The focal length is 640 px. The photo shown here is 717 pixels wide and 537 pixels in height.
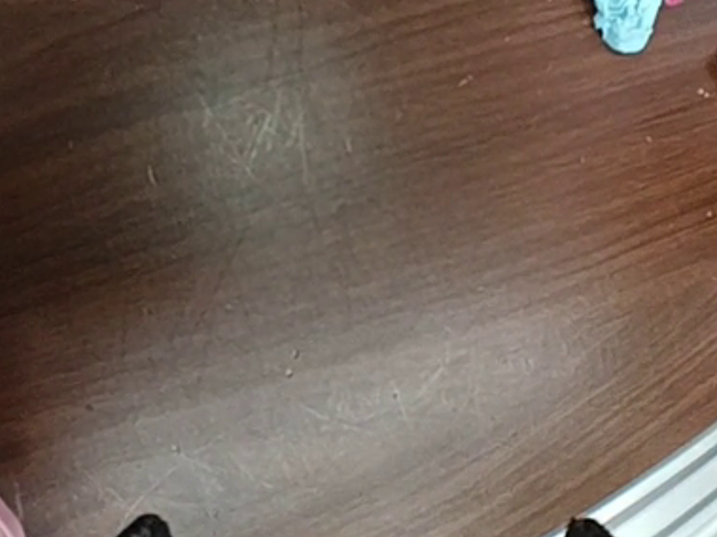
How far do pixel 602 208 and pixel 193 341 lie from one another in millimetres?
193

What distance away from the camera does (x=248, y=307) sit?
23.0 cm

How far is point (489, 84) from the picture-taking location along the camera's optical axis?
26.2cm

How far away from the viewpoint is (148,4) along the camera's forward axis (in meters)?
0.212

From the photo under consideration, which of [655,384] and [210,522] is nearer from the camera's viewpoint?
[210,522]

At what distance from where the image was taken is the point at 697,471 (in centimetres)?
31.9

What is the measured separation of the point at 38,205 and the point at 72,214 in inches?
0.51

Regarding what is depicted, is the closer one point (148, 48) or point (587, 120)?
point (148, 48)

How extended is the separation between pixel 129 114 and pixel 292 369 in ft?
0.364

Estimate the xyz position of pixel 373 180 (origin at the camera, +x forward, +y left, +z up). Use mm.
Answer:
(245, -6, 34)

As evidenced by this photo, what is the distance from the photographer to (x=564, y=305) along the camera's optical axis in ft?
0.918

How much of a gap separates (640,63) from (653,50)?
1.5 centimetres

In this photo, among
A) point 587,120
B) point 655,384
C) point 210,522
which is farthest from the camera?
point 655,384

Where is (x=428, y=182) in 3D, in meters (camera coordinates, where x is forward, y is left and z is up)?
(0.254, -0.028, 0.035)

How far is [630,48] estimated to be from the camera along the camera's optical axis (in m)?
0.285

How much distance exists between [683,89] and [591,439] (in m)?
0.192

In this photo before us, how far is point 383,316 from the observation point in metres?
0.249

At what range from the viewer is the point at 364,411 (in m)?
0.247

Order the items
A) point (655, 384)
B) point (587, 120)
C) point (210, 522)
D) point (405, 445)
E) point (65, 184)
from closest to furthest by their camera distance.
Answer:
point (65, 184) < point (210, 522) < point (405, 445) < point (587, 120) < point (655, 384)

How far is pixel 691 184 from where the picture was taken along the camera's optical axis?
309 mm

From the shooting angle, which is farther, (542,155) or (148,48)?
(542,155)

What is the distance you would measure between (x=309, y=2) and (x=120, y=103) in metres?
0.083

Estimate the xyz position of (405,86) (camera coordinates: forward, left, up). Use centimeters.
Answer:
(24.9, -1.9, 7.3)
